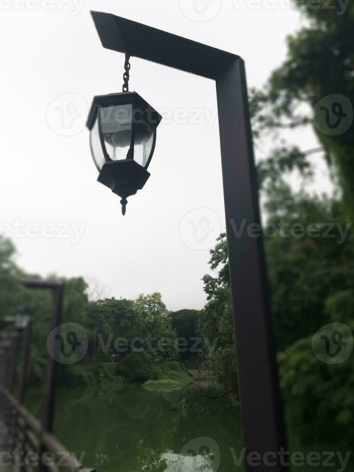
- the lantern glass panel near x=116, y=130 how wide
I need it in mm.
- Best guess: 93 millimetres.
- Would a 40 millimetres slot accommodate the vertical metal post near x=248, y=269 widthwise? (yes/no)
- no
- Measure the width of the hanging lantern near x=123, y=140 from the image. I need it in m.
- roughly 0.210 metres
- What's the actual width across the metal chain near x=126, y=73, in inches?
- About 0.7 inches.
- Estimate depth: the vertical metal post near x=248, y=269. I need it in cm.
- About 132.8 centimetres.
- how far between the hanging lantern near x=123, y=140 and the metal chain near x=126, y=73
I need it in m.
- About 0.270 metres.
